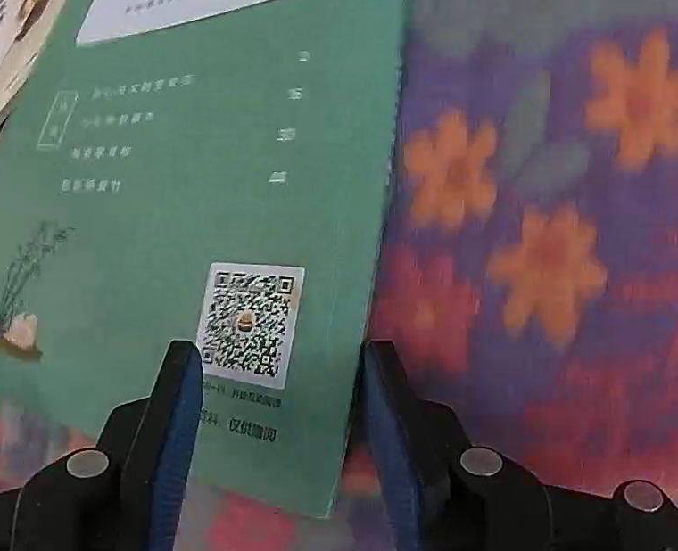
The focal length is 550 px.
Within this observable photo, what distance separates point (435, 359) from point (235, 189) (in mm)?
72

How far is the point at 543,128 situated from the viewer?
4.58 inches

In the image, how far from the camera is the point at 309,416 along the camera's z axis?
0.127m

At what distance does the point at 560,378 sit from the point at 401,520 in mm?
45

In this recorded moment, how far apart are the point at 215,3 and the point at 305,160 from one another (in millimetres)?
80

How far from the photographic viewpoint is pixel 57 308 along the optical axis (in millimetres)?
165

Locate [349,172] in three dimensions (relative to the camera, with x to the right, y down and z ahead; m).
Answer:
(0.003, -0.026, 0.136)

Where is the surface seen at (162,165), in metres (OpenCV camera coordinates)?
(-0.055, -0.034, 0.163)

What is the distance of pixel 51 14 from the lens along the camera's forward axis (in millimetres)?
235

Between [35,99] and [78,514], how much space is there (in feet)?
0.669

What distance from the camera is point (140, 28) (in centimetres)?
18.8

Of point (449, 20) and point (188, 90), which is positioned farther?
point (188, 90)

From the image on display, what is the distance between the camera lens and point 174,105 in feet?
0.552

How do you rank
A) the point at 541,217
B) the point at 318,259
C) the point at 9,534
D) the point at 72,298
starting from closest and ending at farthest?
the point at 9,534, the point at 541,217, the point at 318,259, the point at 72,298

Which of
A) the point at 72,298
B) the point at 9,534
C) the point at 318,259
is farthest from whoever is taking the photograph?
the point at 72,298

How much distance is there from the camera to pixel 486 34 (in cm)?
12.7

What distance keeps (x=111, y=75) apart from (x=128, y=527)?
0.572 feet

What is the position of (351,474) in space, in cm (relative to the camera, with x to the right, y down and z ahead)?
(0.4, 4.6, 12.2)

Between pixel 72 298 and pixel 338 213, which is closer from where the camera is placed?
pixel 338 213

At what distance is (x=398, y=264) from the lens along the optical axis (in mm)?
128

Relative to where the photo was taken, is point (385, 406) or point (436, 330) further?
point (436, 330)

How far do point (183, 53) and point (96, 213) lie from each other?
0.208 feet

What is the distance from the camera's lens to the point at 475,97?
126 millimetres
